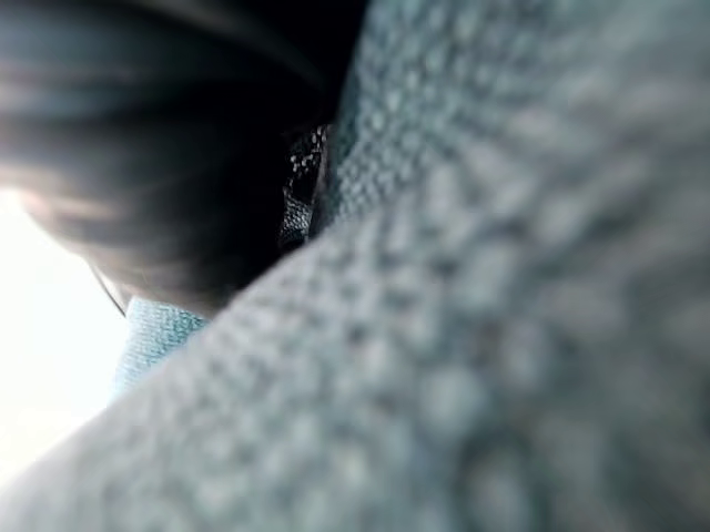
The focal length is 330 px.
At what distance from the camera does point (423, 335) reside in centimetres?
3.2

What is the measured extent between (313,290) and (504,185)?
21 millimetres

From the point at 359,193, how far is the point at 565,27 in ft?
0.08

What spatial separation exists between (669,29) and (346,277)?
0.04 meters

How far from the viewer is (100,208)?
39 mm

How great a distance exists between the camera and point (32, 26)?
0.091 feet

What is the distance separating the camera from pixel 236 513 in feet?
0.07

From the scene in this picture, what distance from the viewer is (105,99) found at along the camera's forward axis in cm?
3.3

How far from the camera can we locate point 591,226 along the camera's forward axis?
2.5 cm

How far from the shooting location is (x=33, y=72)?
1.18 inches

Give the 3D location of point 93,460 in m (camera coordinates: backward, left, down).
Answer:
(-0.027, 0.021, 0.015)

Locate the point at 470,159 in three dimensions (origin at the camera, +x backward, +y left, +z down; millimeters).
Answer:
(-35, -13, -13)

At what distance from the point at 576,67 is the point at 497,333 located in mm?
24

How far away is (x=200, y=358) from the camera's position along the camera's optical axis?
3.1cm

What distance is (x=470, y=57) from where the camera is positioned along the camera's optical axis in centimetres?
3.5

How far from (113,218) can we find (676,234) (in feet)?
0.18

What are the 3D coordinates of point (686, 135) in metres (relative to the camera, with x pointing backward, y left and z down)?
(-0.031, -0.032, -0.013)
